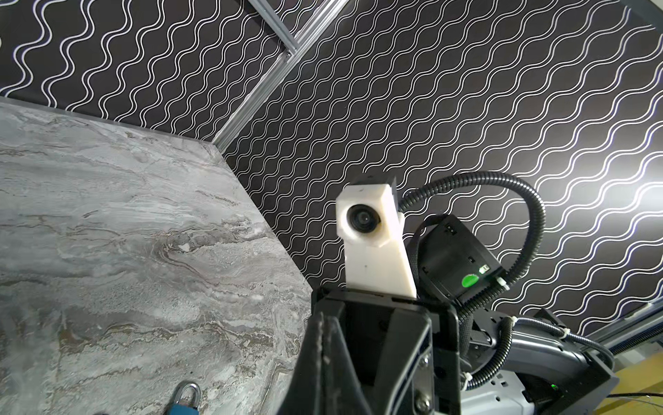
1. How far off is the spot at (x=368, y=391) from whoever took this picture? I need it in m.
Approximately 0.100 meters
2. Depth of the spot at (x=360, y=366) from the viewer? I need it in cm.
Approximately 14.2 centimeters
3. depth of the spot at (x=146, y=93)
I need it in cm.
Approximately 54.2 centimeters
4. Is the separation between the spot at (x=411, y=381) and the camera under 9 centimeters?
No
